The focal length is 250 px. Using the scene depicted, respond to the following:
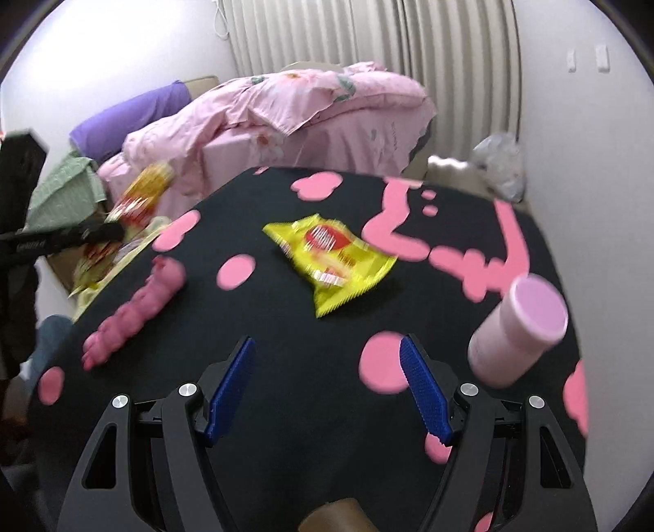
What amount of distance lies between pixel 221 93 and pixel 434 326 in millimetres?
762

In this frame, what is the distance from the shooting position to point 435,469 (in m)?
0.109

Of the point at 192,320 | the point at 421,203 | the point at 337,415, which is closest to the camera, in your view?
the point at 337,415

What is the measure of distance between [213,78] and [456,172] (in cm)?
249.6

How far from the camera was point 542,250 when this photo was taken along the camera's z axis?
9.48 inches

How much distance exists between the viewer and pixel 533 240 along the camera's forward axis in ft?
0.838

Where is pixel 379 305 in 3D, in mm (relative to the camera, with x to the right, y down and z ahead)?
(42, 24, 204)

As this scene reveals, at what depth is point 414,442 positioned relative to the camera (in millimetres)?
124

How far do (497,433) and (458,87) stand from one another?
218.0 cm

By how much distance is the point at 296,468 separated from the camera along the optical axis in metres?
0.118

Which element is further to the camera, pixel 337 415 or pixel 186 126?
pixel 186 126

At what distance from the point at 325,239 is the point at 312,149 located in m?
0.289

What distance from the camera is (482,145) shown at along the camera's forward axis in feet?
4.222

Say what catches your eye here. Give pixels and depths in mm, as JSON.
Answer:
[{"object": "pink duvet", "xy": [294, 111], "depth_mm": 363}, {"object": "yellow wafer packet", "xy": [331, 258], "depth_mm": 221}, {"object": "pink bumpy toy", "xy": [135, 307], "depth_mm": 183}, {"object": "pink cylindrical container", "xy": [519, 332], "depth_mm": 112}]

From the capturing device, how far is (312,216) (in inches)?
11.98

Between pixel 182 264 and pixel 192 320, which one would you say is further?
pixel 182 264

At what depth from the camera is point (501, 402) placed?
0.223 ft

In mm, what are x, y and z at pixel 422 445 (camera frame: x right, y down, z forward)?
(59, 105, 122)
